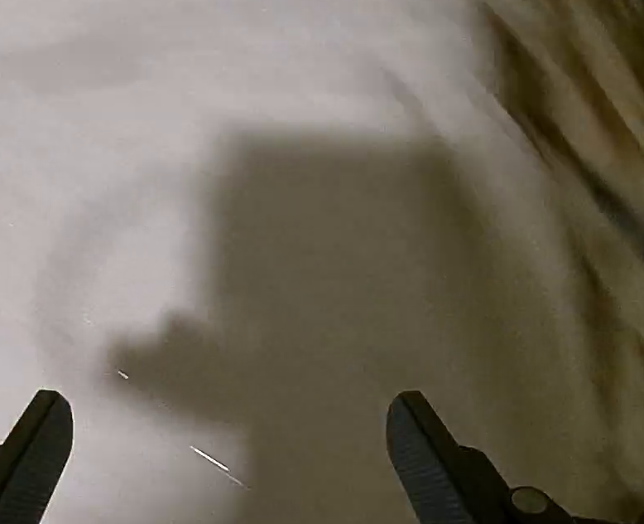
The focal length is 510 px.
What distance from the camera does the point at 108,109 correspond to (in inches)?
7.57

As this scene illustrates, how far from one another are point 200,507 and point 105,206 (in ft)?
0.409

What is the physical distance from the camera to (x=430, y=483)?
9.0cm

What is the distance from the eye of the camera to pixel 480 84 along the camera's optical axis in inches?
9.26

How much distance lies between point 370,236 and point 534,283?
3.33 inches

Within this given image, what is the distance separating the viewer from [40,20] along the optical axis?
0.189 metres

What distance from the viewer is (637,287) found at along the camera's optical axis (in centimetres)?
23.6

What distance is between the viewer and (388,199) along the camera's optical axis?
0.213 meters

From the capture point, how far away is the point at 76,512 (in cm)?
16.1

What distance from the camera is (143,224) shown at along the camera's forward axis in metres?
0.188

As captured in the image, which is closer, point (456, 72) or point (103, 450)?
point (103, 450)

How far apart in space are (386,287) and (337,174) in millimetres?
50

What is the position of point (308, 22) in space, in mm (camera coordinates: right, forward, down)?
(-3, 215, -109)

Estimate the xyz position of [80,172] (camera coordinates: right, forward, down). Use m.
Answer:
(-0.096, 0.185, -0.036)

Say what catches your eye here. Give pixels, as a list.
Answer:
- floral blanket [625, 159]

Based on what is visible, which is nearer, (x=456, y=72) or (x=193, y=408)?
(x=193, y=408)

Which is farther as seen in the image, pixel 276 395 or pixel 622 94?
pixel 622 94

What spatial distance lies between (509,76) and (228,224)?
0.166m
